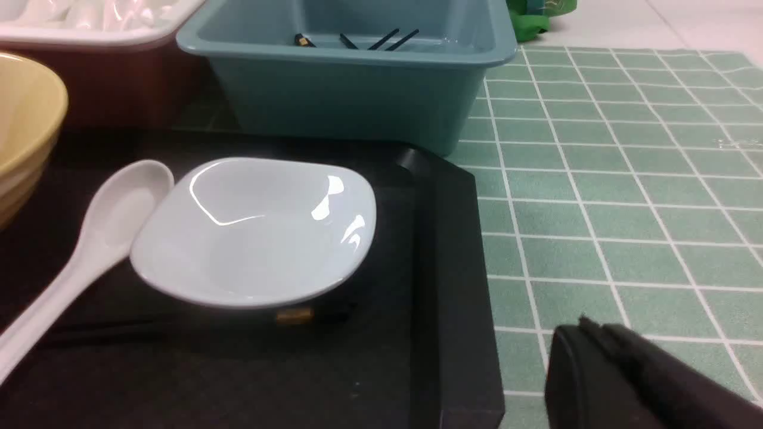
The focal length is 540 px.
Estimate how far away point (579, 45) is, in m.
0.624
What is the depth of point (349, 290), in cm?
30.9
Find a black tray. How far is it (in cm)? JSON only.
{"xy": [453, 268], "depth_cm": 28.6}
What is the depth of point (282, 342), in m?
0.279
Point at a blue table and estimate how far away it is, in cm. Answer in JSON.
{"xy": [626, 196], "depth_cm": 39.0}
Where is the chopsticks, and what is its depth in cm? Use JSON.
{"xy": [294, 314], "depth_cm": 28.1}
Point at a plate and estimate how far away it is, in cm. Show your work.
Pixel: (256, 233)
Edges: (145, 224), (371, 244)
Size in the image = √((371 − 145)² + (244 − 224)²) = 227 px
True size ≈ 12.7 cm
Distance from the camera = focal length × true size / size in the image = 540 × 12.7 / 227 = 30.2 cm
